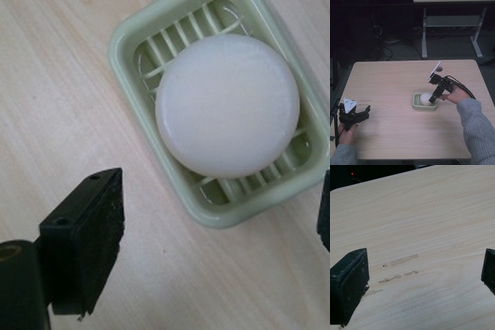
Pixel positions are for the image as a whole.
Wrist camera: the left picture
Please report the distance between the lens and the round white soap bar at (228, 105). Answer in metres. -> 0.129 m.
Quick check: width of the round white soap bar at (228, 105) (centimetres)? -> 6.3 cm.
